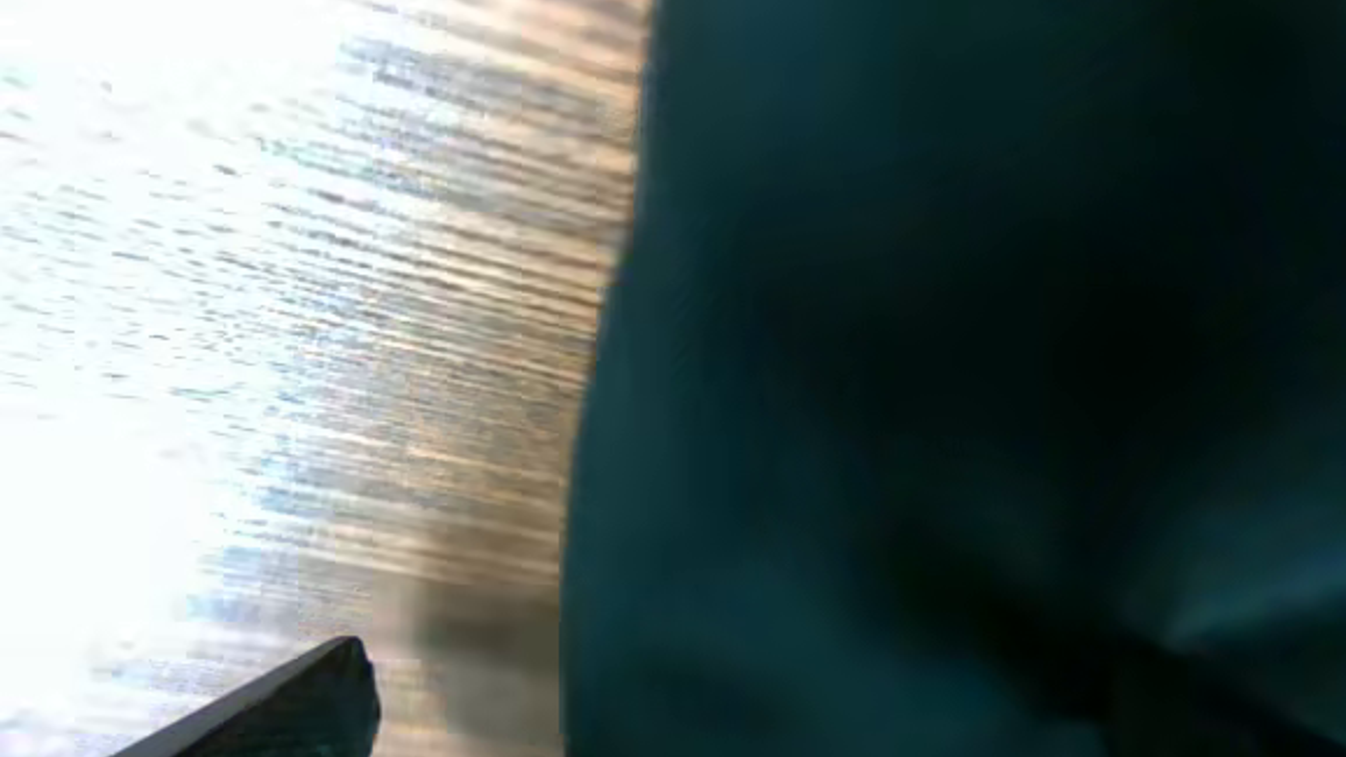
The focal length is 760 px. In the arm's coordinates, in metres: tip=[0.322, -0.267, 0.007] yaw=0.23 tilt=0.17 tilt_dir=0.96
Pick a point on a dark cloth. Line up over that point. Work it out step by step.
Dark cloth: pixel (1042, 350)
Spot straight below the gripper: (731, 623)
Offset right in the image ≈ 0.039 m
Offset up in the image ≈ 0.039 m
Image right, in the arm's axes = (cos(yaw), sin(yaw)) = (cos(0.23), sin(0.23)) = (0.974, 0.228)
Image up, in the arm's axes = (-sin(yaw), cos(yaw)) = (-0.228, 0.974)
Move = offset right × image right + offset up × image up = 0.039 × (0.974, 0.228) + 0.039 × (-0.228, 0.974) = (0.029, 0.047) m
Goal = tip + move = (0.322, -0.267) + (0.029, 0.047) = (0.351, -0.220) m
Length of the move = √(0.029² + 0.047²) = 0.055 m
Lined up before the move (within 0.02 m)? 0.055 ≥ 0.02, so no
